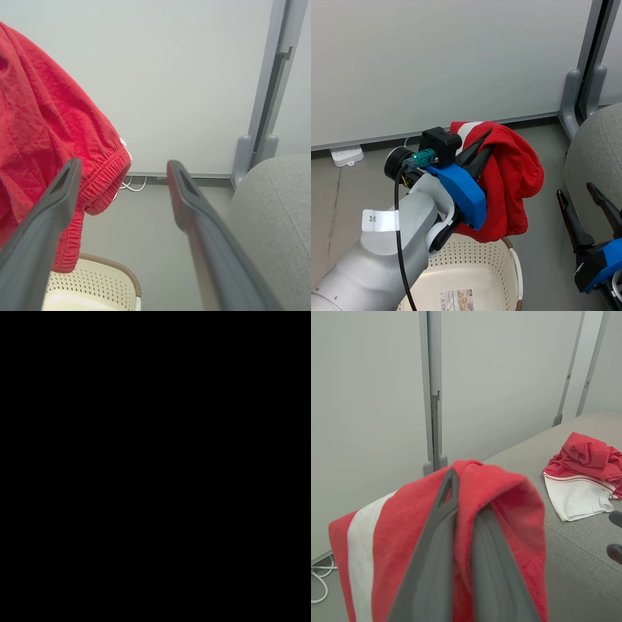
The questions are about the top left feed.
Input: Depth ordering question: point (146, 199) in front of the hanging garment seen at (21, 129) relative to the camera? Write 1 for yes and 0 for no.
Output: 0
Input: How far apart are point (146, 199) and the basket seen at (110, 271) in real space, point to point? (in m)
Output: approx. 0.386 m
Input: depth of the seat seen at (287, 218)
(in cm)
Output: approx. 33.8 cm
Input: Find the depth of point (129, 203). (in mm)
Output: approx. 819 mm
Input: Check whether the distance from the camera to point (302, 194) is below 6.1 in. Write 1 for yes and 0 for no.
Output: 0
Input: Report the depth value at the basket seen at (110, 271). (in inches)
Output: approx. 18.3 in
